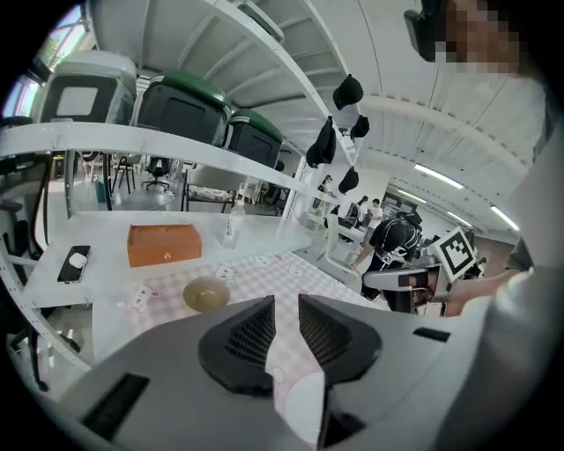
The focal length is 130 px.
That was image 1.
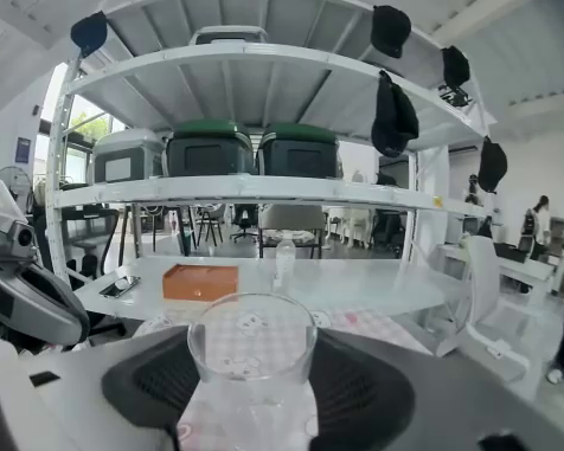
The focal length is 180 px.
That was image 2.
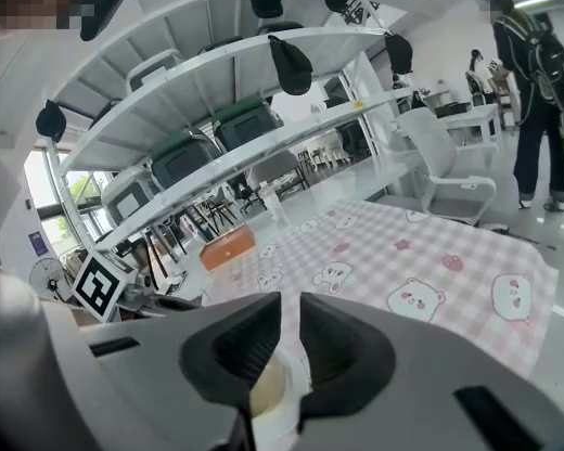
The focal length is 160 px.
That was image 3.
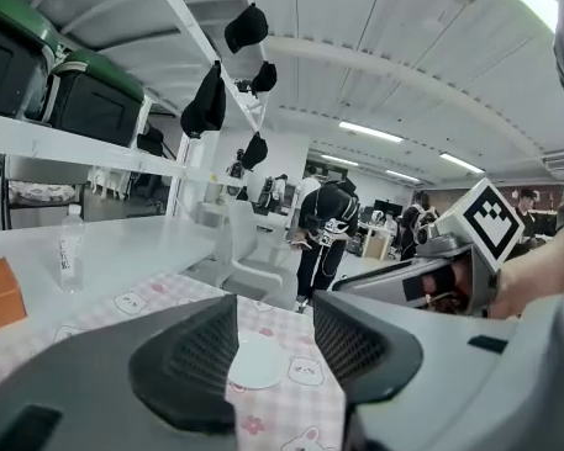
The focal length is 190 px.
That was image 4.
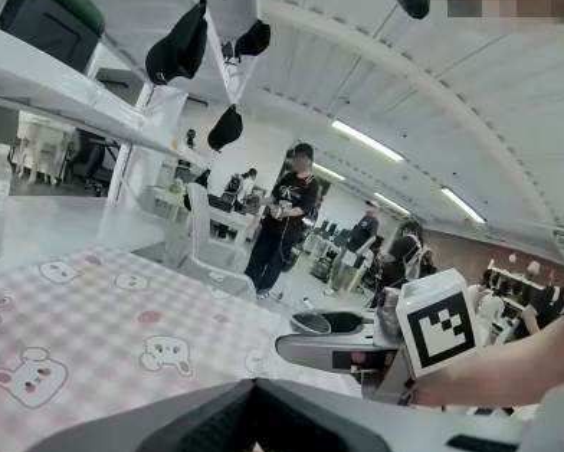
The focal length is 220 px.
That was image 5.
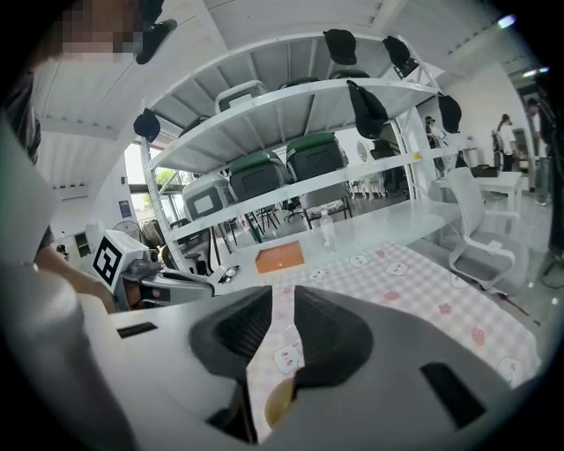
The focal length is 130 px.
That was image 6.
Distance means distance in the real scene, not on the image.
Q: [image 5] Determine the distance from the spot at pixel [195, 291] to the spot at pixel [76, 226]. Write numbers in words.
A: fifty-two centimetres
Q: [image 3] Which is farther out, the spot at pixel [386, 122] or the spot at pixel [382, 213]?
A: the spot at pixel [386, 122]
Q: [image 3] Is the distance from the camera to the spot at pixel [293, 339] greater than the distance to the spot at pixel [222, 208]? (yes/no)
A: no
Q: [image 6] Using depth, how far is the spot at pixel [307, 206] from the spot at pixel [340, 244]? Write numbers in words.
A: sixty-seven centimetres
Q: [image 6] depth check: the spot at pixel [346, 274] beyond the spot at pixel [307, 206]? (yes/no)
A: no
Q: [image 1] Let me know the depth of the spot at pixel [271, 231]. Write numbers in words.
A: one hundred one centimetres
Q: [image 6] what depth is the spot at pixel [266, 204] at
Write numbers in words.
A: fifty-three centimetres
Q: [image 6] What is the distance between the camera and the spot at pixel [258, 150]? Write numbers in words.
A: one hundred five centimetres
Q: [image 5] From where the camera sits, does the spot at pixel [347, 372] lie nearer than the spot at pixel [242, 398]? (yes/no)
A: no
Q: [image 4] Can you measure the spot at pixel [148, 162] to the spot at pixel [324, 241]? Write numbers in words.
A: one hundred twenty-nine centimetres
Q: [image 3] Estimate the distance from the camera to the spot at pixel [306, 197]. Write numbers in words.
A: one hundred three centimetres
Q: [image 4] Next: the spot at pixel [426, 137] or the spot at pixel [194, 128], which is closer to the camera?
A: the spot at pixel [194, 128]
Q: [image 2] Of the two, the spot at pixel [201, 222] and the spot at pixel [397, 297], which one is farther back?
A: the spot at pixel [201, 222]
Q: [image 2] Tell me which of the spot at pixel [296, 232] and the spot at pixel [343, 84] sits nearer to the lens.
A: the spot at pixel [343, 84]
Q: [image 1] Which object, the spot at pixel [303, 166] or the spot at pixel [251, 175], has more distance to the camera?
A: the spot at pixel [303, 166]
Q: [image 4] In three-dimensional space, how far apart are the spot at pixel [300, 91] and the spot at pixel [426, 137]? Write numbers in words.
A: two hundred sixty-nine centimetres
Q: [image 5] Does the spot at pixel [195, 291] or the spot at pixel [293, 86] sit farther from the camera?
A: the spot at pixel [293, 86]
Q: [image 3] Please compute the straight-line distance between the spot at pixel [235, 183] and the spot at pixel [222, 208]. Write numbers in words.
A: sixty-three centimetres
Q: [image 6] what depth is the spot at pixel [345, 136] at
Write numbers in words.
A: three hundred three centimetres
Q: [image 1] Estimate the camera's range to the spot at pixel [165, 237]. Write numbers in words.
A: thirty-six centimetres
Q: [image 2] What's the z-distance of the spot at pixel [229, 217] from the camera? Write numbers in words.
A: three hundred seventy-five centimetres
